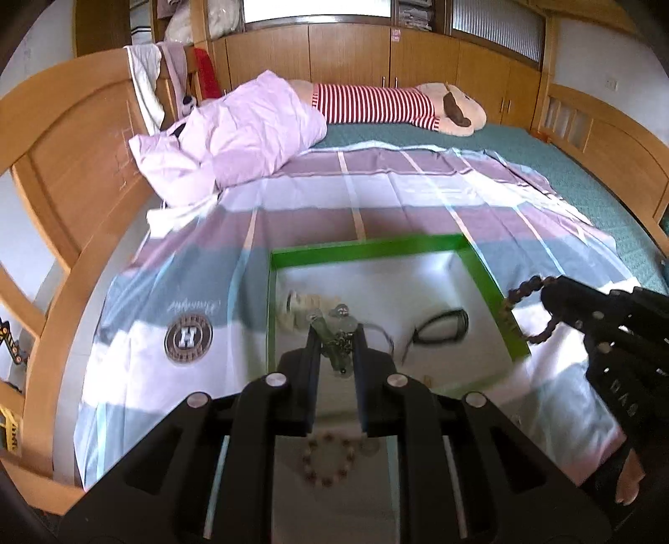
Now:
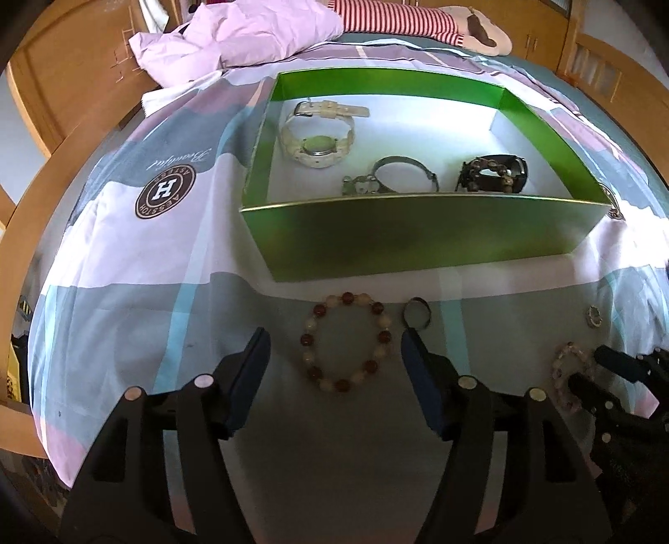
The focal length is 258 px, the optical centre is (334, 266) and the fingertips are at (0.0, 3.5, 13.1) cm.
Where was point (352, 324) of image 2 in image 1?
[332, 451]
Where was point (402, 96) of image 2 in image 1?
[373, 258]
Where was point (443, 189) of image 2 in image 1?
[397, 351]
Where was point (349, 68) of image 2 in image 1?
[328, 247]
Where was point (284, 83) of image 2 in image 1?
[276, 259]
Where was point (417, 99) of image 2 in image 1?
[385, 260]
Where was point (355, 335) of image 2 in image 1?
[333, 456]
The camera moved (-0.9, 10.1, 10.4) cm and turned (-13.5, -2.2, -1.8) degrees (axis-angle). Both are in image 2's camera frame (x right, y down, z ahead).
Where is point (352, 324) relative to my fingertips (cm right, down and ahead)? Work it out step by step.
Same point in image 1: (332, 451)
Lens distortion: too large to triangulate
Depth ~ 15.2 cm
Right of the camera = (x - centre x) * depth / focal length = (352 - 334) * 15.2 / 258 = 1.1 cm
Down from the camera = (y - centre y) * depth / focal length = (324 - 266) * 15.2 / 258 = 3.4 cm
Offset = (right, down, depth) - fingertips = (1.1, 3.4, 15.2) - (0.0, 3.5, 13.1) = (1.1, -0.1, 2.1) cm
Would the fingertips close on that exact spot? no
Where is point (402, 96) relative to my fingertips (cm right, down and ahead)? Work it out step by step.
Same point in image 1: (373, 258)
Lens distortion: too large to triangulate
Depth ~ 23.3 cm
Right of the camera ~ 7.5 cm
Down from the camera ~ -18.8 cm
Offset = (right, down, depth) - fingertips = (7.5, -18.8, 23.3) - (0.0, 3.5, 13.1) = (7.5, -22.3, 10.2) cm
Would the fingertips close on that exact spot? no
